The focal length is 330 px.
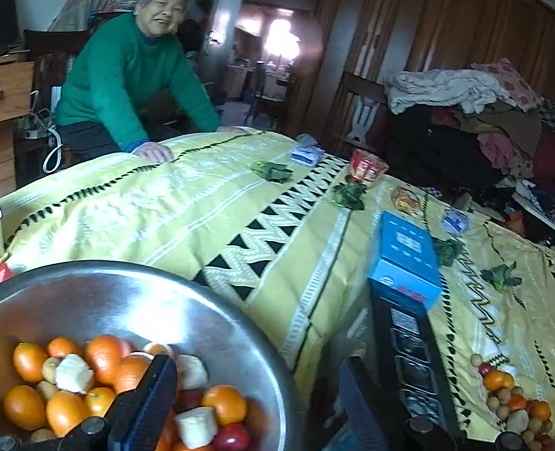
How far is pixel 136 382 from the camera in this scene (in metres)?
0.200

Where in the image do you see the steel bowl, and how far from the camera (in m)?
[241, 318], 0.297 m

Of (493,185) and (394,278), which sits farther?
(493,185)

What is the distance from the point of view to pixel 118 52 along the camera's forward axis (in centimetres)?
87.5

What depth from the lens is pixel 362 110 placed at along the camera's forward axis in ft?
6.518

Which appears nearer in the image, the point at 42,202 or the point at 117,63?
the point at 42,202

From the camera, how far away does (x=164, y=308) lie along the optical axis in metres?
0.308

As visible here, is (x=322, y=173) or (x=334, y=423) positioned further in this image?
(x=322, y=173)

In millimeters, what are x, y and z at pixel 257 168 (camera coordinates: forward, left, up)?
(907, 54, 160)

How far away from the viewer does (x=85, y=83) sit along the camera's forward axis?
943 millimetres

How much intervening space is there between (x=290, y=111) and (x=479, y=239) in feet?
5.022

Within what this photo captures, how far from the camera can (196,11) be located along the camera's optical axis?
2.049 m

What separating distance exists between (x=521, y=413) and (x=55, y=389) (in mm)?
606

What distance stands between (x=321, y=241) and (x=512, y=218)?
4.359 ft

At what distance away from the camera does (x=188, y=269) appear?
0.438 meters

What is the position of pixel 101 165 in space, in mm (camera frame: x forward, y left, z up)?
(667, 402, 153)

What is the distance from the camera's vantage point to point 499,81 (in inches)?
54.28

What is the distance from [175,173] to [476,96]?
1558 millimetres
